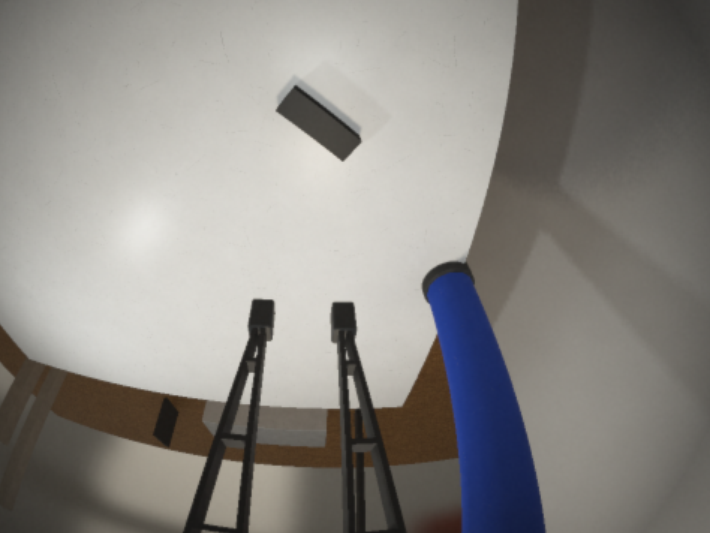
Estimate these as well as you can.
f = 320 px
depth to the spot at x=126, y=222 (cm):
40.6
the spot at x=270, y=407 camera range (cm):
184.1
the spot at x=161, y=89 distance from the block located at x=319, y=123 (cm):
20.2
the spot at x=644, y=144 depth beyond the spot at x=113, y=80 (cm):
7.6
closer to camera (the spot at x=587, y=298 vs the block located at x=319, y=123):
block located at x=319, y=123
